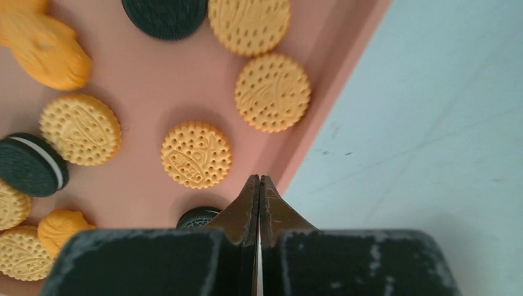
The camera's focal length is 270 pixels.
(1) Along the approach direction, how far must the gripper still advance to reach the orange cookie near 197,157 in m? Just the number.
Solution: 0.027
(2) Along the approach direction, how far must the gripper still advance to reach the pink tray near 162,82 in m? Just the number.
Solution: 0.061
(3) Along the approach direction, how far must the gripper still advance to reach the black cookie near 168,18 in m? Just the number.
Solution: 0.071
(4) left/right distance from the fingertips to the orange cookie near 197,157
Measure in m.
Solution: 0.042 left
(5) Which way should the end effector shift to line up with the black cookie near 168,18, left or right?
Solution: left
